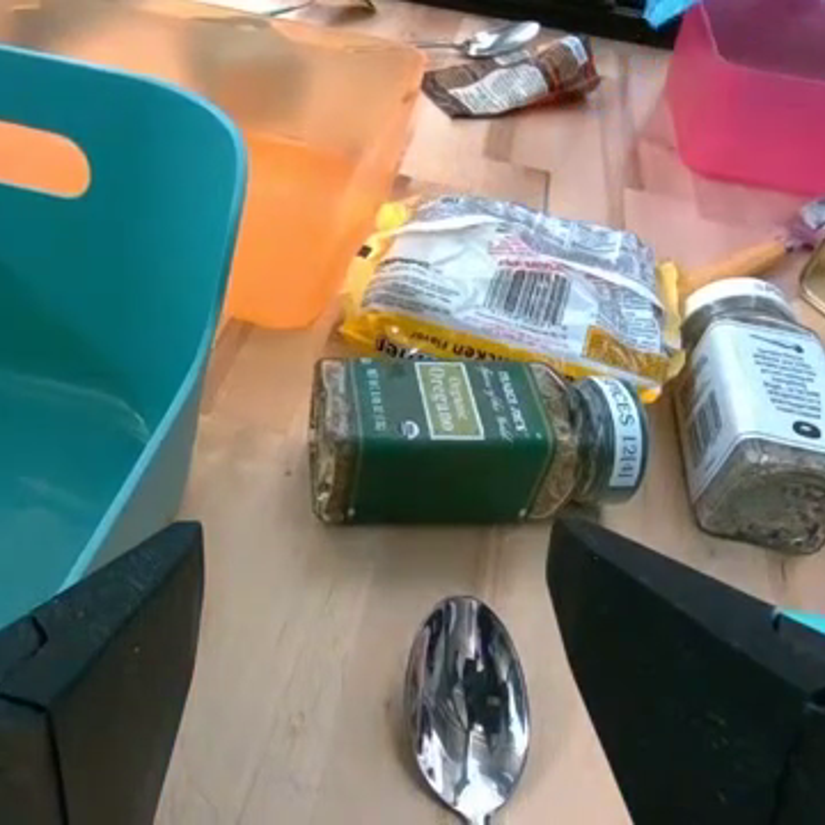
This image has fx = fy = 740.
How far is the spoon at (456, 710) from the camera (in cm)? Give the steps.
Actual span ≈ 3.3 cm
Opposite edges: (407, 715), (528, 705)
Span in the image = √((528 - 407)² + (715 - 705)²) = 121 px
Distance from the camera = focal length · actual span / span in the image = 740 · 3.3 / 121 = 20.2 cm
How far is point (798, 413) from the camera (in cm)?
25.0
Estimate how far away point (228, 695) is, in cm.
21.0
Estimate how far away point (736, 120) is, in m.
0.44
